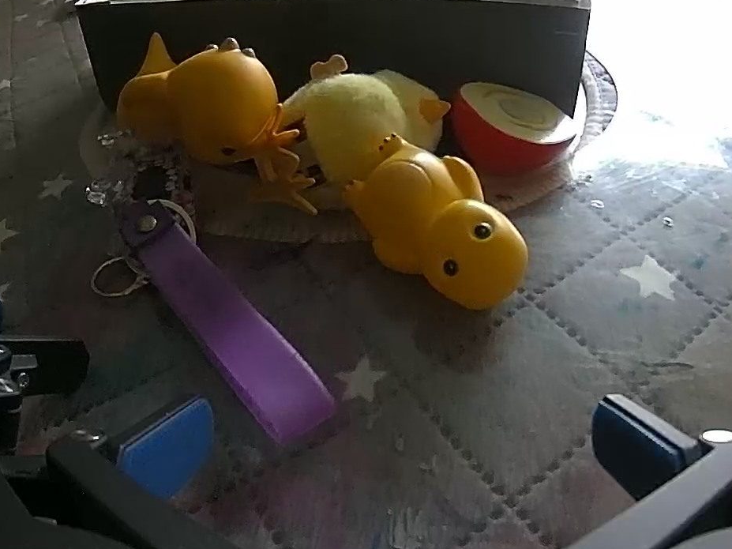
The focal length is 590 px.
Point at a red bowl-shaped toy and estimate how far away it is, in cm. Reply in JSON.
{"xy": [504, 129], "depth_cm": 24.0}
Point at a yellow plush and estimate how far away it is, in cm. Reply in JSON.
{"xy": [347, 115], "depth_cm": 21.6}
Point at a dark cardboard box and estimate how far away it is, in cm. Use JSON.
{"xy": [448, 1], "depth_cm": 25.1}
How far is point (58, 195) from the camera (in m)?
0.255
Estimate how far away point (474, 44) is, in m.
0.267
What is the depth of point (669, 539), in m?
0.061
